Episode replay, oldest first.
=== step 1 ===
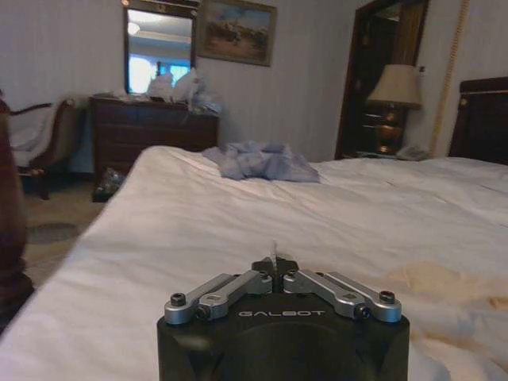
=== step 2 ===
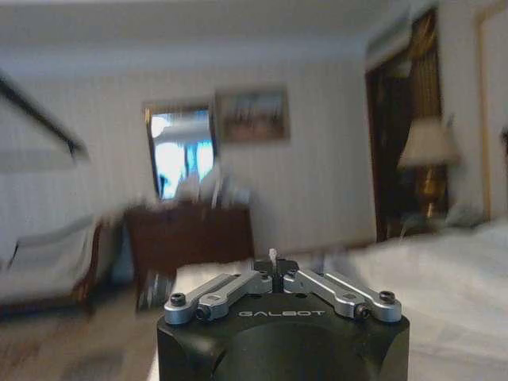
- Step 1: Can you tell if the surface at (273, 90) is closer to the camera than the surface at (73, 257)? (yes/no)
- no
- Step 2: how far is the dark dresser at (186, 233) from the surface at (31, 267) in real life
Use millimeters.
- 1567mm
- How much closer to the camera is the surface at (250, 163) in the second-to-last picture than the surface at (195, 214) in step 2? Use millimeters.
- 1830mm
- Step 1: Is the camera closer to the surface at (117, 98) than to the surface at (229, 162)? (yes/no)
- no
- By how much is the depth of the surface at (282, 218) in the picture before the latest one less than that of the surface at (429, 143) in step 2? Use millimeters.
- 1597mm
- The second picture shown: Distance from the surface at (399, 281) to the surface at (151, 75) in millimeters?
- 3102mm
